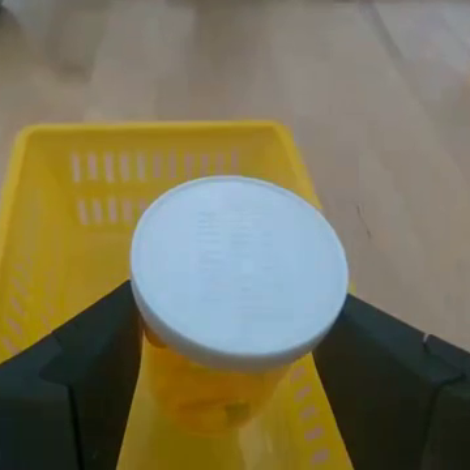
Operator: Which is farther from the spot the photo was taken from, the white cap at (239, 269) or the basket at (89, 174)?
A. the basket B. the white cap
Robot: A
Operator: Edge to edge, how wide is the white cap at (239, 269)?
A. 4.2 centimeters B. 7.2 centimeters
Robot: A
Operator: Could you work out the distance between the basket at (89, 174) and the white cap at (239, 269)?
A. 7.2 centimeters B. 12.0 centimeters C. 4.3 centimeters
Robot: B
